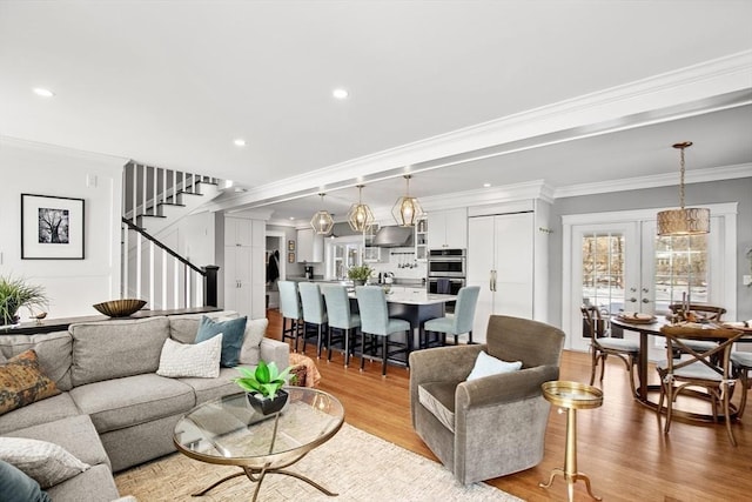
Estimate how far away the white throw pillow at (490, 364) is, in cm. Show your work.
Edge pixels: (468, 375), (522, 363)
Real span ≈ 38.4 cm
Span in pixels = √((522 − 468)² + (375 − 363)²) = 55 px
Focal length ≈ 380 px
Depth = focal length × real span ÷ span in pixels = 380 × 38.4 ÷ 55 = 265.3 cm
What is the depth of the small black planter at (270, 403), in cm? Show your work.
Edge pixels: (247, 400), (289, 396)
Real span ≈ 23.0 cm
Span in pixels = √((289 − 247)² + (400 − 396)²) = 42 px
Depth = focal length × real span ÷ span in pixels = 380 × 23.0 ÷ 42 = 208.1 cm
